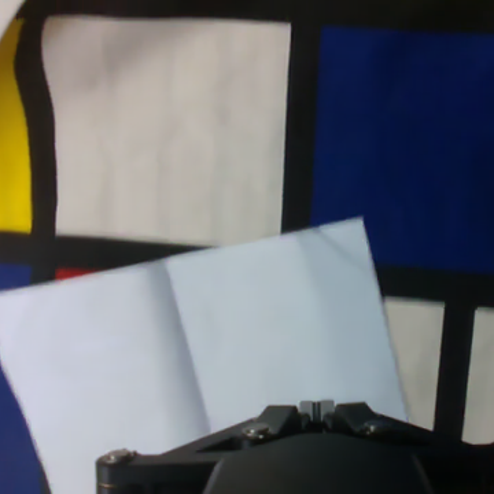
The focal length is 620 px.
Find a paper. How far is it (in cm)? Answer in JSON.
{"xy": [154, 349], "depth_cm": 46.0}
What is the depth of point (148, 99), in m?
0.427
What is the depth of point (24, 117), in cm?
43.9
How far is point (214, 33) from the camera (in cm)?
41.3
